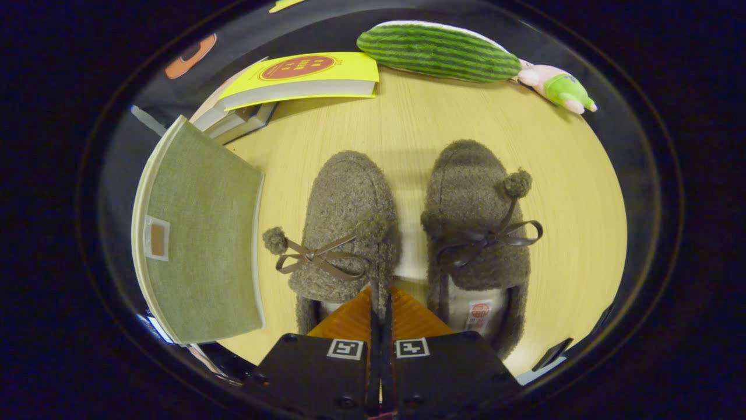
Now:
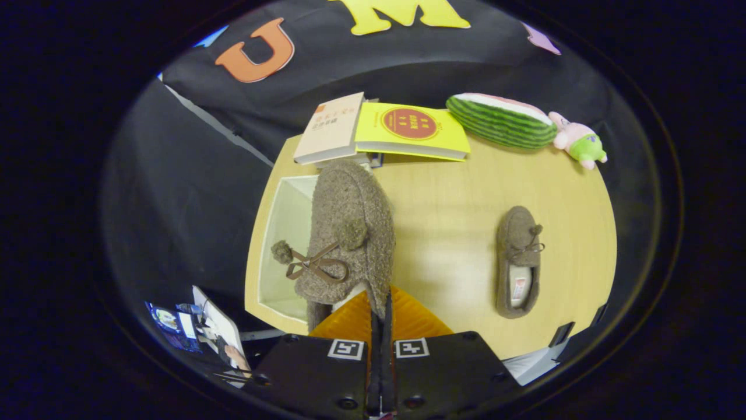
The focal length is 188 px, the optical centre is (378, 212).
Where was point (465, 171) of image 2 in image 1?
[374, 109]
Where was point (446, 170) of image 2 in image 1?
[344, 111]
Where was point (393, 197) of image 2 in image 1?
[266, 159]
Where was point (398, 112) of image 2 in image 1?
[288, 61]
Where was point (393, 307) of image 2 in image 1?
on the gripper
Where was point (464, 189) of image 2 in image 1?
[365, 130]
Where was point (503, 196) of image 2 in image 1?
[437, 134]
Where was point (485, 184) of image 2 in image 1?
[403, 120]
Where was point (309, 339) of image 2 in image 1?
on the gripper
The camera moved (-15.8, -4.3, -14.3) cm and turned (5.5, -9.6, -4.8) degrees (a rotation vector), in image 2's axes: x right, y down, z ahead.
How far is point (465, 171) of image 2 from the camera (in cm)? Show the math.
Match in image 1: (374, 109)
Lens distortion: too large to triangulate
Estimated depth ≈ 39.9 cm
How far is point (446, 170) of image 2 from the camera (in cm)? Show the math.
Match in image 1: (344, 111)
Lens distortion: too large to triangulate
Estimated depth ≈ 41.5 cm
